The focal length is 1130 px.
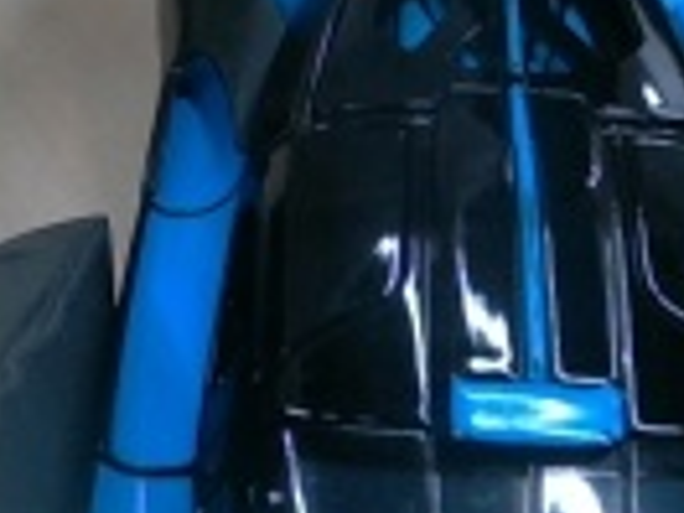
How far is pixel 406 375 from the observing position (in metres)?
0.074

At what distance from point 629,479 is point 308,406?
0.021 meters

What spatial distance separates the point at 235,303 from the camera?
8.1 cm

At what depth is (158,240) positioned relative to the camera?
0.278 ft

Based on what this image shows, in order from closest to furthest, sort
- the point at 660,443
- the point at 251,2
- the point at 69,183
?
the point at 660,443 → the point at 251,2 → the point at 69,183

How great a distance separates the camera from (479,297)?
0.246ft

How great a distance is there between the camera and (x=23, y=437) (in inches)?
2.76

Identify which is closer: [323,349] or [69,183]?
[323,349]

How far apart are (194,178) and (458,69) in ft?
0.072

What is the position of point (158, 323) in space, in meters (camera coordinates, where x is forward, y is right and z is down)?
(0.081, -0.013, 0.005)

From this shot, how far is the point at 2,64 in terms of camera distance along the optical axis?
5.55 inches

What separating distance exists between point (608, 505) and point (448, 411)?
1.1cm

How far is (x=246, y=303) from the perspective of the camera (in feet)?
0.265

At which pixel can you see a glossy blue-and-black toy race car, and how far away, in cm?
(494, 354), 7.3 cm

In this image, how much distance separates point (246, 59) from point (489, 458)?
0.128ft

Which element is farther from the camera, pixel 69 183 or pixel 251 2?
pixel 69 183

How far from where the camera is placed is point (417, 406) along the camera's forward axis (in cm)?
7.3

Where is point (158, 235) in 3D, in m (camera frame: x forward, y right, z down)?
(0.085, -0.014, -0.002)
